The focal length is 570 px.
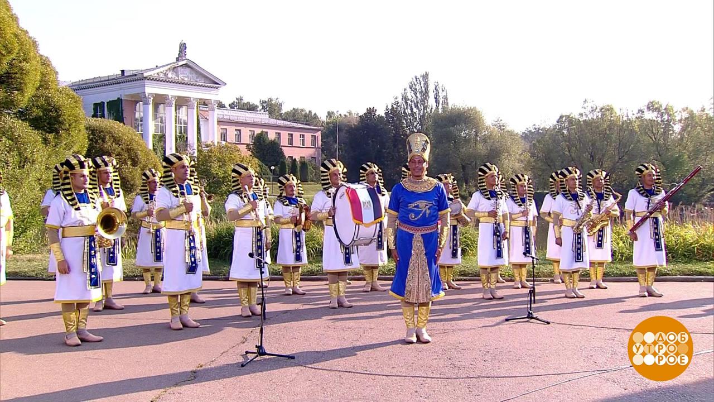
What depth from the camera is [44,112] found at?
19.9 m

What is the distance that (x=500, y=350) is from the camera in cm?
665

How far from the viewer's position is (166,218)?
25.1ft

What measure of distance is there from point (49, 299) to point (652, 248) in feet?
36.4

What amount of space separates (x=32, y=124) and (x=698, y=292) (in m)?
20.4

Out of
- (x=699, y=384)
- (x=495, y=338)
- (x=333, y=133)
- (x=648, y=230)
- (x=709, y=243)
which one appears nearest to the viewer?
(x=699, y=384)

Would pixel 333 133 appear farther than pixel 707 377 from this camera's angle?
Yes

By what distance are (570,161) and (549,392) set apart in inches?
1104

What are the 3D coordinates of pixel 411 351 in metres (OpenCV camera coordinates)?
(0.63, 1.75, 6.68)

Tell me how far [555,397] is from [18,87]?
1860 cm

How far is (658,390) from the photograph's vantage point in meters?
5.36

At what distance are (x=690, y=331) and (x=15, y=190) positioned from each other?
18121 mm

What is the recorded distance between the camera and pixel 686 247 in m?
15.7

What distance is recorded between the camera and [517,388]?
5.40 meters

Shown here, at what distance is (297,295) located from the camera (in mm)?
10922

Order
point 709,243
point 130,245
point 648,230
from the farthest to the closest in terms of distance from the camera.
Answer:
1. point 130,245
2. point 709,243
3. point 648,230

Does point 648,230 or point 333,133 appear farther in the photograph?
point 333,133

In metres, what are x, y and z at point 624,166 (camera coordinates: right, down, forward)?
(12.79, -1.67, 27.38)

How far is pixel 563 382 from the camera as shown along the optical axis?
219 inches

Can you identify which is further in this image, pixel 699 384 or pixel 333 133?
pixel 333 133

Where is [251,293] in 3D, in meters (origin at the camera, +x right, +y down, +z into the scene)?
(-1.64, 1.45, 8.93)

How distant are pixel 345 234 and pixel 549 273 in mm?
6486

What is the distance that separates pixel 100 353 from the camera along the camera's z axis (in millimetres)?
6734
